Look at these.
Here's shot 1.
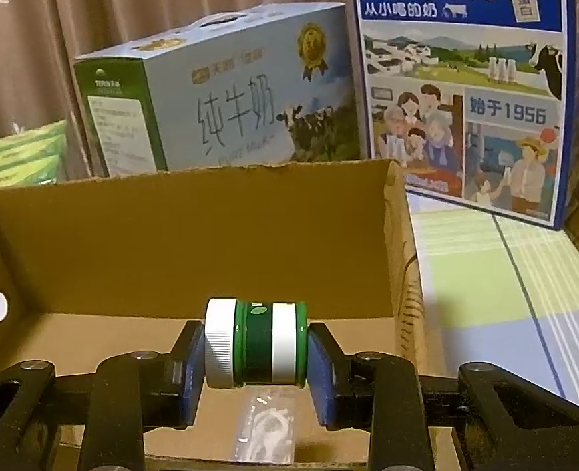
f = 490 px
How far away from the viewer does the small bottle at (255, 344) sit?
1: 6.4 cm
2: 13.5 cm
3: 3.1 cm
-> 2
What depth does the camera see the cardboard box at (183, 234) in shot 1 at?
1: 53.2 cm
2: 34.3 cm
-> 2
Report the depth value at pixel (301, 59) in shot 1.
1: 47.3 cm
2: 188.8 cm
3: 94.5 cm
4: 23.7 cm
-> 1
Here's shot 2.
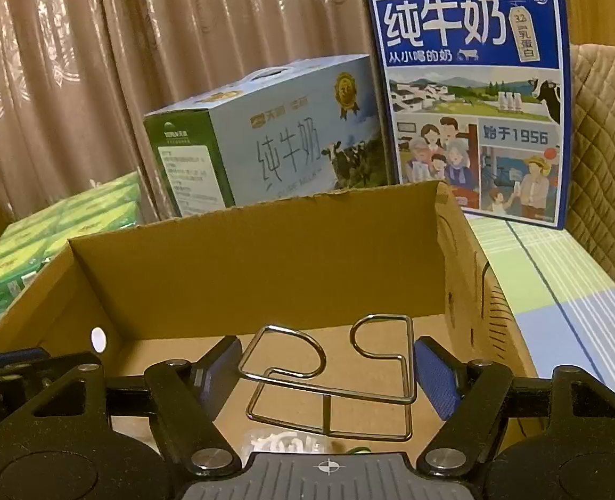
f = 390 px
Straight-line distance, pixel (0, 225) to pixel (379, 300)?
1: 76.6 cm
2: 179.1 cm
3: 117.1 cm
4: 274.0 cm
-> 3
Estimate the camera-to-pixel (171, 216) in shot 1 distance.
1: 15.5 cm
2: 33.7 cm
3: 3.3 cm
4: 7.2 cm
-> 2
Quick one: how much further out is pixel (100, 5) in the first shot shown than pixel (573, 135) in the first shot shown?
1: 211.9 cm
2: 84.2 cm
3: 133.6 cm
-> 2
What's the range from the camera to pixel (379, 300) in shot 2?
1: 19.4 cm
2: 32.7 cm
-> 2
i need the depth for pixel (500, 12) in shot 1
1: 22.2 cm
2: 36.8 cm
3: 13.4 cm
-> 2
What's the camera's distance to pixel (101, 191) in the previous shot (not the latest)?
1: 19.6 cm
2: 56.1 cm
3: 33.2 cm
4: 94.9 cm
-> 3
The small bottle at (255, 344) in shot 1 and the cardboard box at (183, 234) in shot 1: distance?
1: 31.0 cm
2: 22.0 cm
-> 2
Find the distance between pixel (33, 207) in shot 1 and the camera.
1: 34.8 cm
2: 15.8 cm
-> 1
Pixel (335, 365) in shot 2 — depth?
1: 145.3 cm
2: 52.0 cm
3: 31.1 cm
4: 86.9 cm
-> 3
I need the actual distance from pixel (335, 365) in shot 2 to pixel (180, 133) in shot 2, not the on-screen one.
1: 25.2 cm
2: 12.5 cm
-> 1
